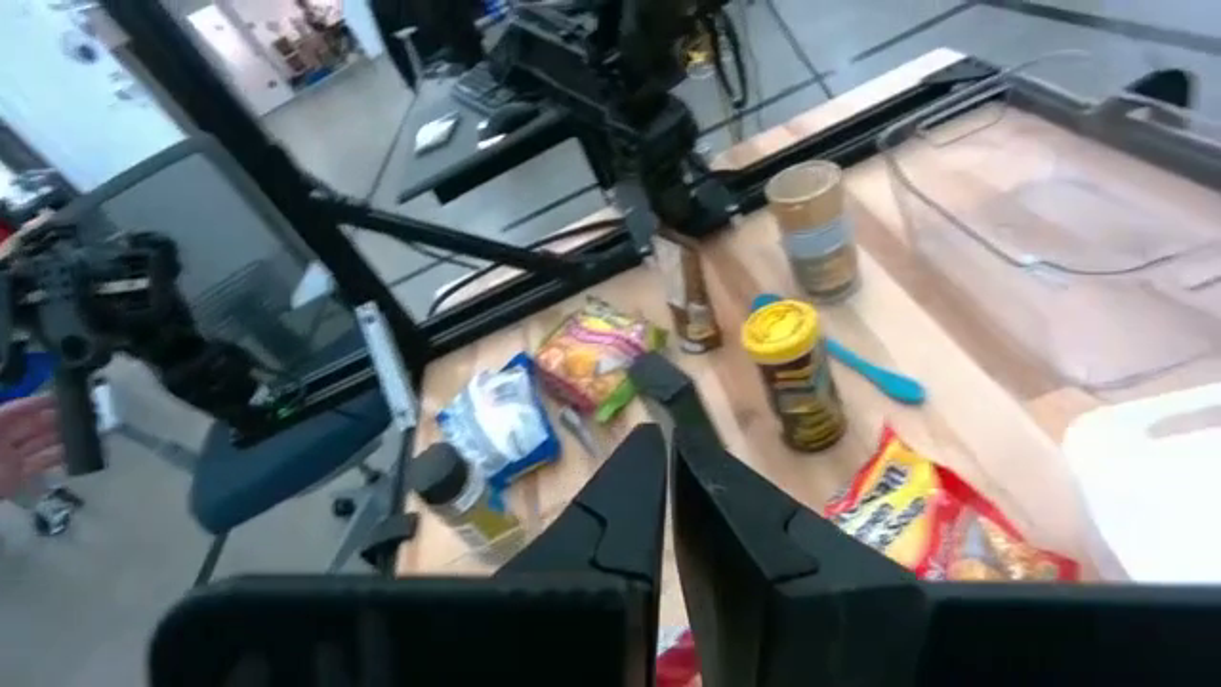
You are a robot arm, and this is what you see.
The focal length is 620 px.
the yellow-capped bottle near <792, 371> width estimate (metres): 0.041
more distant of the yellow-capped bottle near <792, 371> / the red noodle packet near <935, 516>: yellow-capped bottle
